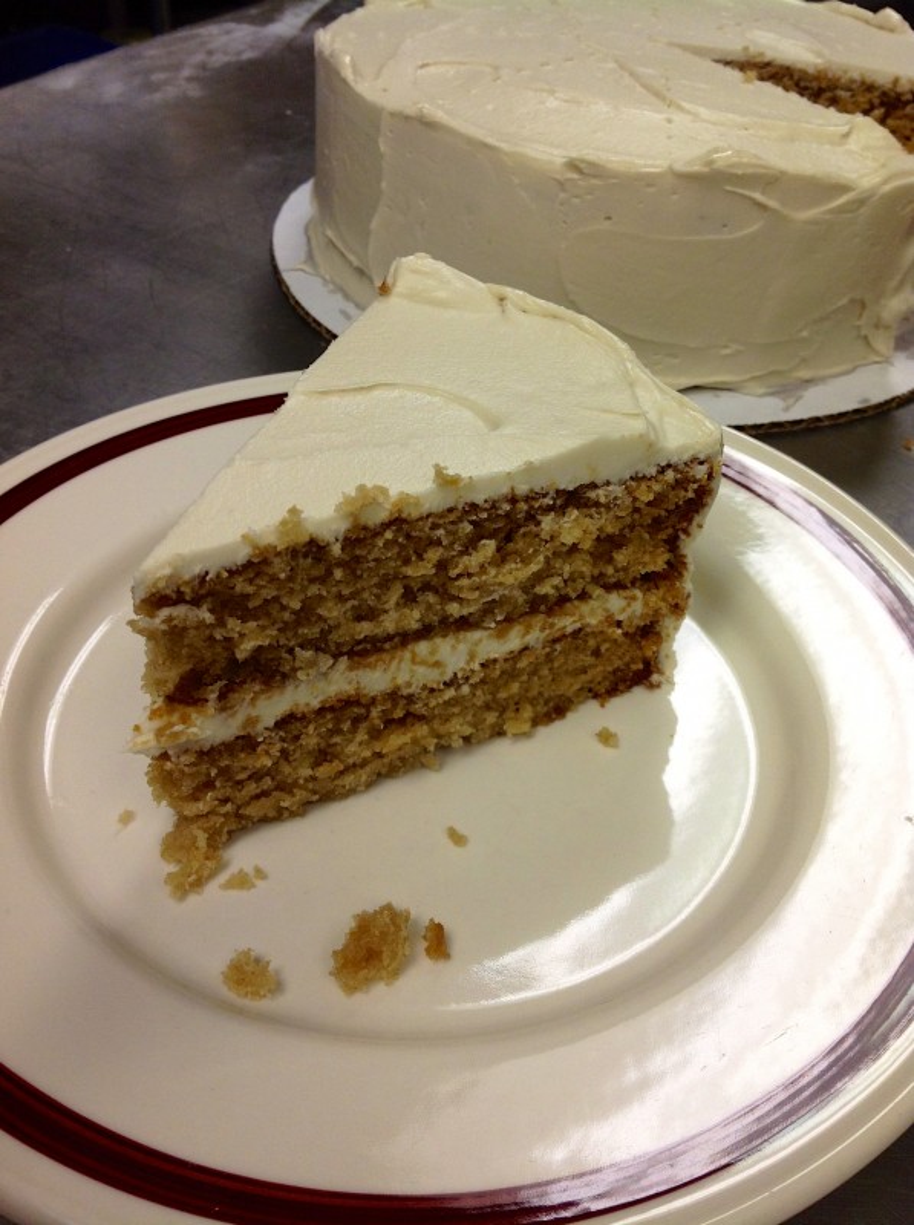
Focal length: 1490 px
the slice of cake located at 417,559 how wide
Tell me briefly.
roughly 8.2cm
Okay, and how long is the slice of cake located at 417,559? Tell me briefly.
Probably 12.5cm.
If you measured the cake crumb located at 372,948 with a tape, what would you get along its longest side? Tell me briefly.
Around 1.8cm long.
